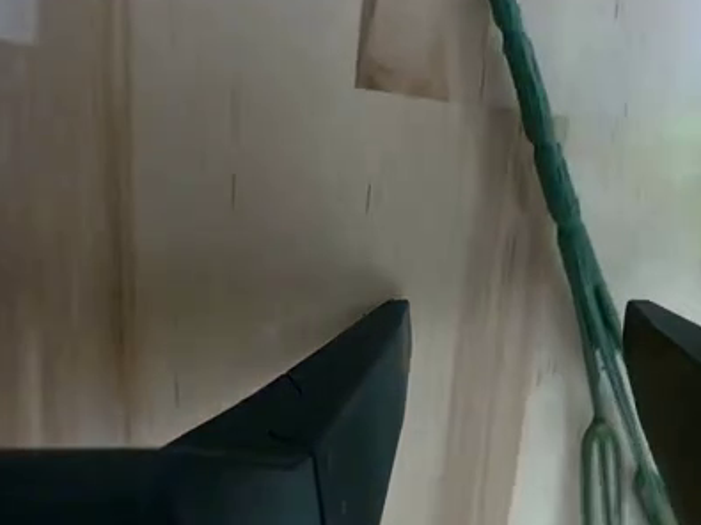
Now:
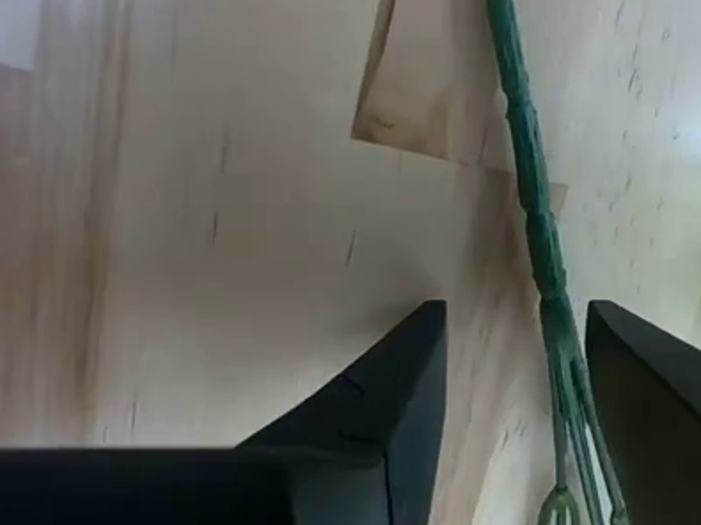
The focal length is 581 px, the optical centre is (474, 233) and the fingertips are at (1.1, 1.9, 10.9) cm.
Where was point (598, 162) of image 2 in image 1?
[594, 92]
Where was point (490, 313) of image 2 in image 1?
[509, 253]
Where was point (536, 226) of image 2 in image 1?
[545, 157]
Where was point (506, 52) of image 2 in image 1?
out of view
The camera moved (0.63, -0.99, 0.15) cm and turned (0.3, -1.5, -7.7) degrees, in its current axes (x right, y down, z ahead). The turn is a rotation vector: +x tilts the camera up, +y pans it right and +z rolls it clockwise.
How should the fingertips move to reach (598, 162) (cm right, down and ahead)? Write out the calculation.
Same point in image 1: (594, 92)
Lens distortion: small
Corrected for the turn = (594, 92) rotated by (-0.3, 1.5, 7.7) degrees = (627, 113)
Shift in y = 113 - 162 = -49 px
Pixels from centre = 113 - 233 = -120 px
Depth = (focal length * move down - pixels from centre * move ahead) / shift = (581 * (-0.99) - (-120) * 0.15) / (-49) = (-575.19 - (-18)) / (-49) = -557.19 / (-49) = 11.4 cm
Right of the camera = (x - centre x) * depth / focal length = (598 - 474) * 11.4 / 581 = 2.4 cm
Down from the camera = (y - centre y) * depth / focal length = (162 - 233) * 11.4 / 581 = -1.4 cm
From the fingertips = (right, down, depth) - fingertips = (2.4, -1.4, 11.4) - (1.1, 1.9, 10.9) = (1.3, -3.3, 0.5) cm
Is that point where the fingertips would close? no
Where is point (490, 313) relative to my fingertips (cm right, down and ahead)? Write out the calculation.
Same point in image 1: (509, 253)
Lens distortion: small
Corrected for the turn = (509, 253) rotated by (-0.3, 1.5, 7.7) degrees = (521, 262)
Shift in y = 262 - 313 = -51 px
Pixels from centre = 262 - 233 = 29 px
Depth = (focal length * move down - pixels from centre * move ahead) / shift = (581 * (-0.99) - 29 * 0.15) / (-51) = (-575.19 - 4.35) / (-51) = -579.54 / (-51) = 11.4 cm
Right of the camera = (x - centre x) * depth / focal length = (490 - 474) * 11.4 / 581 = 0.3 cm
Down from the camera = (y - centre y) * depth / focal length = (313 - 233) * 11.4 / 581 = 1.6 cm
From the fingertips = (right, down, depth) - fingertips = (0.3, 1.6, 11.4) - (1.1, 1.9, 10.9) = (-0.8, -0.3, 0.5) cm
Is that point where the fingertips would close? maybe
